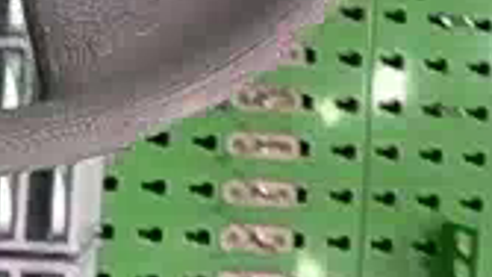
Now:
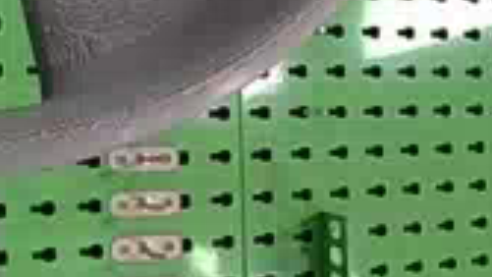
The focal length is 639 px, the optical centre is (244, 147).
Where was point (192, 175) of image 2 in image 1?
[312, 168]
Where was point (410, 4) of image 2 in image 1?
out of view
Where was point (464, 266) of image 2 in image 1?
out of view
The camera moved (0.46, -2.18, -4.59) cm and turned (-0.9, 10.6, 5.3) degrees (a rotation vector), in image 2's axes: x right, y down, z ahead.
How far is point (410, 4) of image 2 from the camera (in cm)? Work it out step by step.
In image 1: out of view, so can't triangulate
Estimated depth ≈ 80.2 cm
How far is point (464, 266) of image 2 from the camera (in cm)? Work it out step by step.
In image 1: out of view, so can't triangulate
Estimated depth ≈ 81.6 cm
